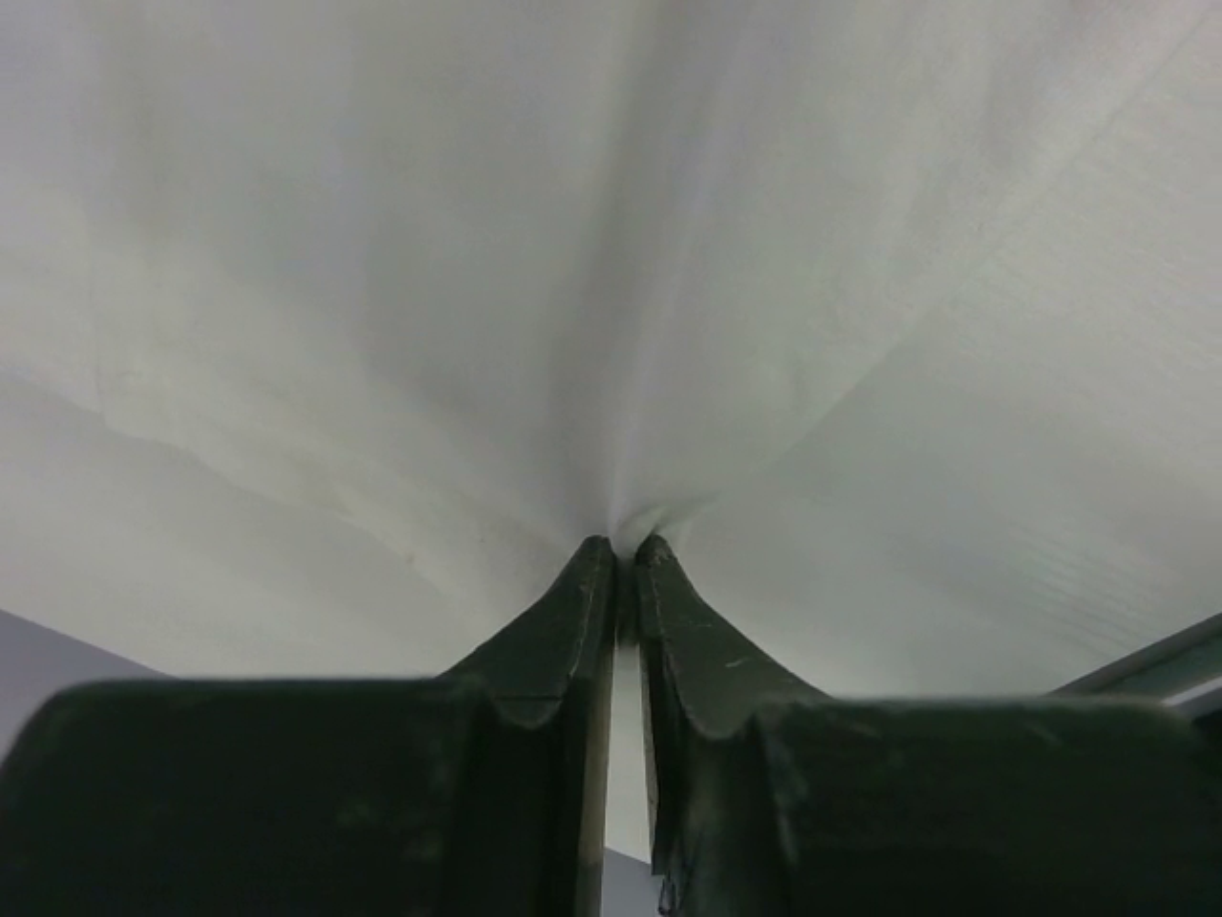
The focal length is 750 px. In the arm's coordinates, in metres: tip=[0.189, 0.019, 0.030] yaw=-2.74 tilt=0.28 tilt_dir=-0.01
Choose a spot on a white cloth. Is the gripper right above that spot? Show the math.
White cloth: pixel (478, 287)
Where the gripper would land: (648, 488)
Error right in the picture ~ -0.033 m
Error up in the picture ~ 0.045 m
Picture right, in the arm's axes = (cos(yaw), sin(yaw)) = (cos(-2.74), sin(-2.74)) = (-0.920, -0.391)
Picture up, in the arm's axes = (-sin(yaw), cos(yaw)) = (0.391, -0.920)
Move = error right * picture right + error up * picture up = -0.033 * (-0.920, -0.391) + 0.045 * (0.391, -0.920) = (0.048, -0.028) m
Goal = tip + move = (0.189, 0.019) + (0.048, -0.028) = (0.237, -0.009) m
Length of the move = sqrt(0.048**2 + (-0.028)**2) = 0.056 m
Lined up (within 0.02 m)? 0.056 >= 0.02, so no
